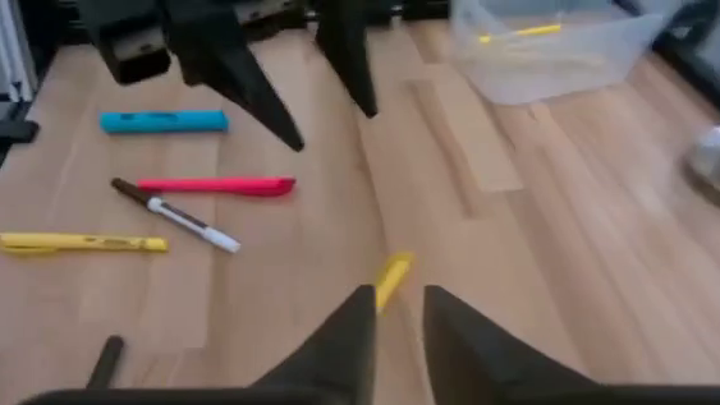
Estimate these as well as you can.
> If I drag the pink marker located at (242, 185) straight away from the yellow marker located at (17, 243), which way does it move in the image, right or left?
right
> Which way, left or right in the camera's view, would the yellow marker located at (17, 243) move if kicked on the side turned toward the pink marker located at (242, 185)?
left
